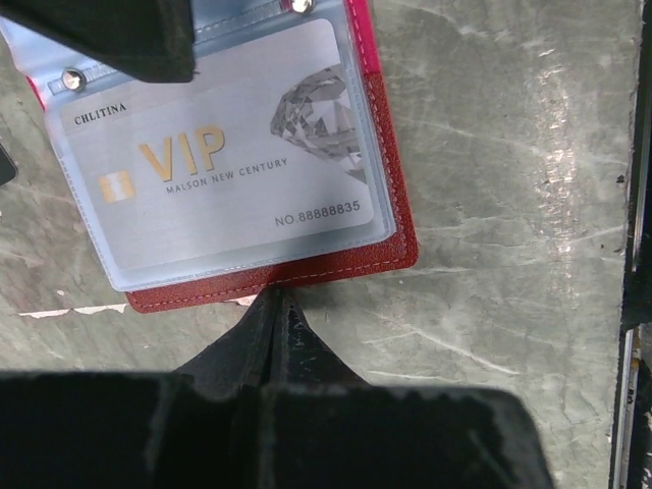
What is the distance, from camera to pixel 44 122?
0.138 meters

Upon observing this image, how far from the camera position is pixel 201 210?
130mm

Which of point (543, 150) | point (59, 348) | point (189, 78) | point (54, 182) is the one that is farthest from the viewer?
point (59, 348)

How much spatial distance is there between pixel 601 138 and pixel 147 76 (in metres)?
0.115

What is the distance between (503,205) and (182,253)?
3.83 inches

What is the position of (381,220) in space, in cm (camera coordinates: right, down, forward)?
(1.5, -0.7, 12.6)

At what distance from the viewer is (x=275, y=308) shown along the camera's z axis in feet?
0.394

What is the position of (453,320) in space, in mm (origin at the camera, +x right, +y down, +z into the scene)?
(42, 25, 147)

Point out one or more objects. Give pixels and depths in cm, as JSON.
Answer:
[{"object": "silver card", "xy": [214, 173], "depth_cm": 12.6}]

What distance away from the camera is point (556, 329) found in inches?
5.66

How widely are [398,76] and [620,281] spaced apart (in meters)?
0.089

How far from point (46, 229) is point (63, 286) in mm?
24

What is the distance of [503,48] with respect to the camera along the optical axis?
0.115 m

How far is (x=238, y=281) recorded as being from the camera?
148 millimetres

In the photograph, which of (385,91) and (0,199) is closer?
(385,91)

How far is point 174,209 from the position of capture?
131mm

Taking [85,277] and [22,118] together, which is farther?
[85,277]

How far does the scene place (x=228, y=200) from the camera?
128 mm
